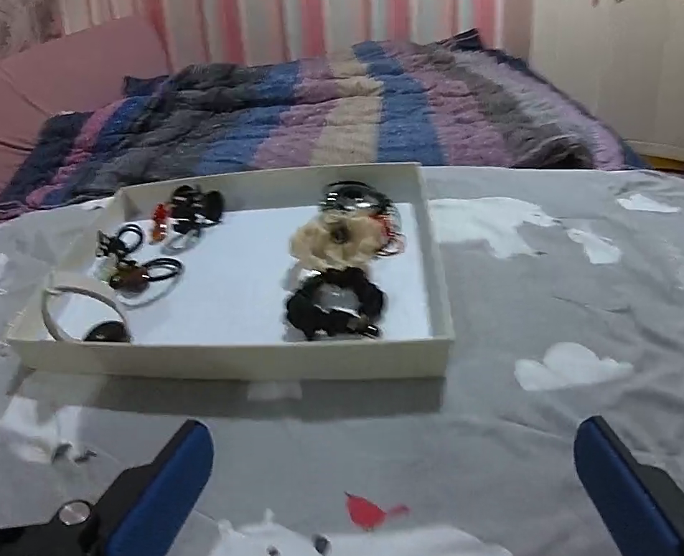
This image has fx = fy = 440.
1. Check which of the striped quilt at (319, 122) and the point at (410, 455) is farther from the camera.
striped quilt at (319, 122)
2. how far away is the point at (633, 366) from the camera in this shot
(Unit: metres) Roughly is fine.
0.24
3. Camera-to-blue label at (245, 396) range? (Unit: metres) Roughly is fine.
not visible
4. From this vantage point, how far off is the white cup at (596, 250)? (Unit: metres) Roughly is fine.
not in frame
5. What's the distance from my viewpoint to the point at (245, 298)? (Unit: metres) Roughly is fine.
0.34
